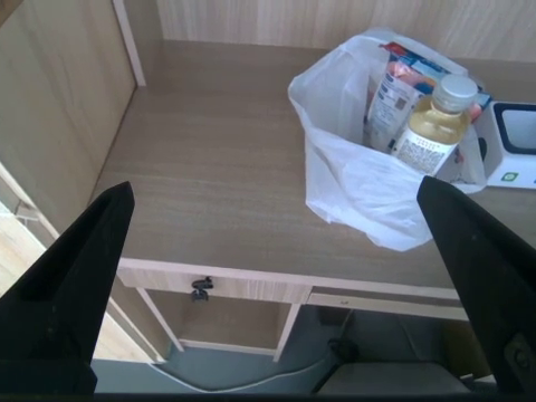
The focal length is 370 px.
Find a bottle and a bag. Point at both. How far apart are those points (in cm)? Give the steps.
Bottle: pixel (439, 121), depth ≈ 39.2 cm
Bag: pixel (363, 184), depth ≈ 42.6 cm
Gap across the image ≈ 9.6 cm
Depth gap = 42.6 − 39.2 = 3.4 cm
Straight-line distance = √(gap across the image² + depth gap²) = √(9.6² + 3.4²) = 10.2 cm
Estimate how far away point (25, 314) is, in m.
0.079
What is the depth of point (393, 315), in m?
1.104
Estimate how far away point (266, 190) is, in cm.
51.2
